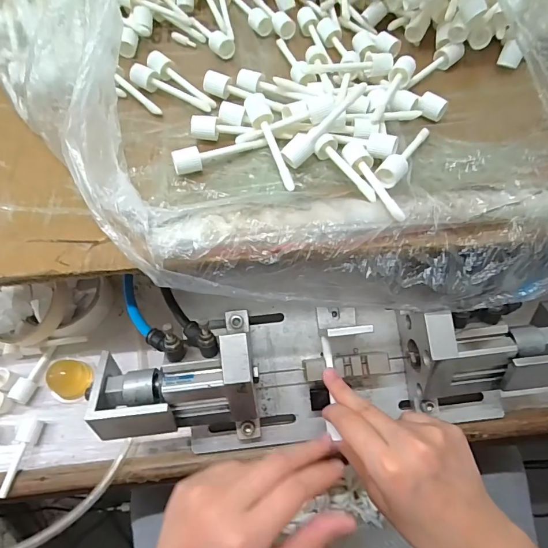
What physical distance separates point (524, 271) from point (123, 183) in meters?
0.297

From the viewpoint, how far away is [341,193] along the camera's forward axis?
29.9 centimetres

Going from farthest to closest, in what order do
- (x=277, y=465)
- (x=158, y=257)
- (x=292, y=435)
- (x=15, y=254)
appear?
(x=292, y=435)
(x=15, y=254)
(x=158, y=257)
(x=277, y=465)

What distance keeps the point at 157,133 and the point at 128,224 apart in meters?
0.110

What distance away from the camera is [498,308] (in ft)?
0.982

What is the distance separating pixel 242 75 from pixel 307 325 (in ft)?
0.757

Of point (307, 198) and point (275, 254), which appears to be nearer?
point (275, 254)

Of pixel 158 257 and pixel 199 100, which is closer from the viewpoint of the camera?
pixel 158 257

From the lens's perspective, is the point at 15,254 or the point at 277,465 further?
the point at 15,254

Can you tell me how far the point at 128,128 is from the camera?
1.150 feet

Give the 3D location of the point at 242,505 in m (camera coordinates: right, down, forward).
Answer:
(-0.017, 0.127, 0.217)

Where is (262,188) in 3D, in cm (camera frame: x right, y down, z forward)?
(-0.9, -6.7, 30.6)

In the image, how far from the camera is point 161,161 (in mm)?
326

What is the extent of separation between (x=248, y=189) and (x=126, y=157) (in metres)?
0.109

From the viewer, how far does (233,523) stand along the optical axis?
209 millimetres

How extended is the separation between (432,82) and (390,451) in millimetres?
325

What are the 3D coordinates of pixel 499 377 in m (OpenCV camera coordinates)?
(0.182, 0.084, 0.319)

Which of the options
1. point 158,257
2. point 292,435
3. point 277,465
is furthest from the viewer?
point 292,435

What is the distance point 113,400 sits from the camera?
313 millimetres

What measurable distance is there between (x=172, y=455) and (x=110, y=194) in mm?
235

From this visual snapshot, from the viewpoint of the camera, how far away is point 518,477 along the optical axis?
0.545 meters

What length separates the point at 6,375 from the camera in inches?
15.06

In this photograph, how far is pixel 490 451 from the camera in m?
0.560
